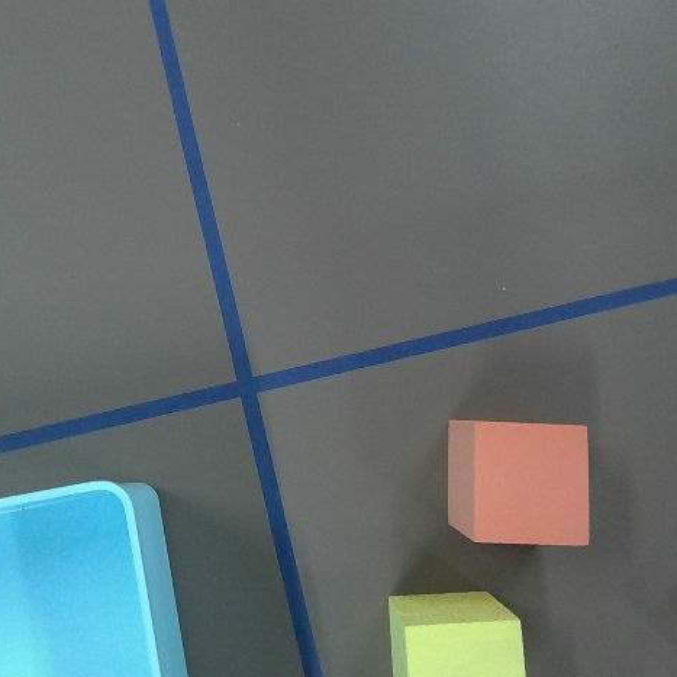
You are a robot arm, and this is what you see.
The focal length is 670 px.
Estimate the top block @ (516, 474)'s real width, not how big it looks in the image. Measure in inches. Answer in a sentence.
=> The breadth of the top block @ (516, 474) is about 3.1 in.
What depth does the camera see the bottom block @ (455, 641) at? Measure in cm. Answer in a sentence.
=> Along the camera's viewing axis, the bottom block @ (455, 641) is 33.7 cm out.
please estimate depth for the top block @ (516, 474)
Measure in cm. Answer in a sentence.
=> From where the picture was taken, the top block @ (516, 474) is about 34.3 cm away.
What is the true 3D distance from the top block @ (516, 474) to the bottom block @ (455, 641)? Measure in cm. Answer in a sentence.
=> Between the top block @ (516, 474) and the bottom block @ (455, 641), the distance is 8.9 cm.
